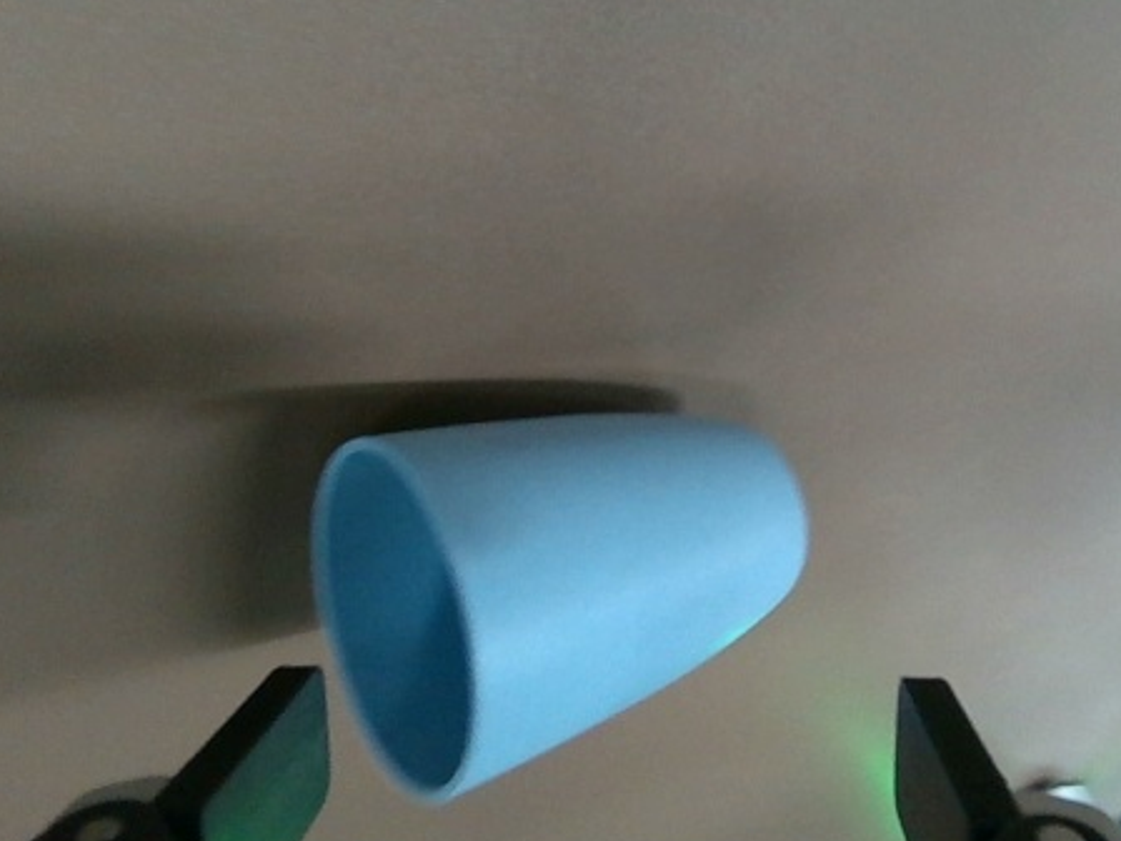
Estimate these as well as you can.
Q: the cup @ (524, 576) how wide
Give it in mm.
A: 64 millimeters
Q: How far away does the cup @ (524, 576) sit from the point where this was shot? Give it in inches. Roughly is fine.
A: 7 inches
